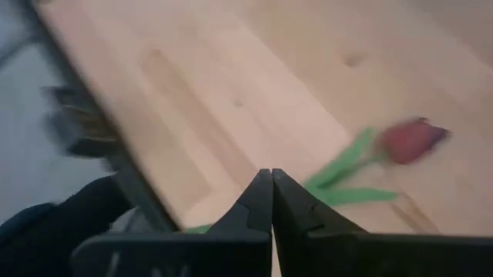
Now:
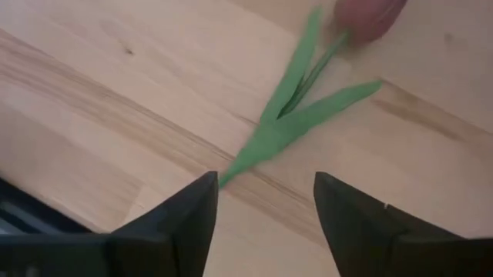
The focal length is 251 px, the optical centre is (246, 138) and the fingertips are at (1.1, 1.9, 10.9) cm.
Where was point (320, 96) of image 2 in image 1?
[352, 185]
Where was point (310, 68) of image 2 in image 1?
[353, 163]
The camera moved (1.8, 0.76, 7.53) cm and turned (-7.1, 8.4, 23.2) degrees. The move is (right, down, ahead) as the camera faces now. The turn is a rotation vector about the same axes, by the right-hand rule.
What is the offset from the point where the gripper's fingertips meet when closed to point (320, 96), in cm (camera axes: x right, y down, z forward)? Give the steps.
Same point in image 1: (352, 185)
Lens distortion: small
Corrected for the turn = (352, 185) rotated by (7.1, -8.4, -23.2) degrees = (314, 117)
Shift in y = 117 - 96 = 21 px
Pixels from centre = 117 - 138 = -21 px
Depth = (focal length * move down - pixels from centre * move ahead) / shift = (251 * 0.76 - (-21) * 7.53) / 21 = (190.76 - (-158.13)) / 21 = 348.89 / 21 = 16.6 cm
Right of the camera = (x - centre x) * depth / focal length = (320 - 246) * 16.6 / 251 = 4.9 cm
Down from the camera = (y - centre y) * depth / focal length = (96 - 138) * 16.6 / 251 = -2.8 cm
From the fingertips = (right, down, depth) - fingertips = (4.9, -2.8, 16.6) - (1.1, 1.9, 10.9) = (3.8, -4.7, 5.7) cm
Between the fingers? no
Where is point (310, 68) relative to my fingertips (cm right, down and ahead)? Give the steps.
Same point in image 1: (353, 163)
Lens distortion: small
Corrected for the turn = (353, 163) rotated by (7.1, -8.4, -23.2) degrees = (308, 97)
Shift in y = 97 - 68 = 29 px
Pixels from centre = 97 - 138 = -41 px
Depth = (focal length * move down - pixels from centre * move ahead) / shift = (251 * 0.76 - (-41) * 7.53) / 29 = (190.76 - (-308.73)) / 29 = 499.49 / 29 = 17.2 cm
Right of the camera = (x - centre x) * depth / focal length = (310 - 246) * 17.2 / 251 = 4.4 cm
Down from the camera = (y - centre y) * depth / focal length = (68 - 138) * 17.2 / 251 = -4.8 cm
From the fingertips = (right, down, depth) - fingertips = (4.4, -4.8, 17.2) - (1.1, 1.9, 10.9) = (3.3, -6.7, 6.3) cm
Between the fingers? no
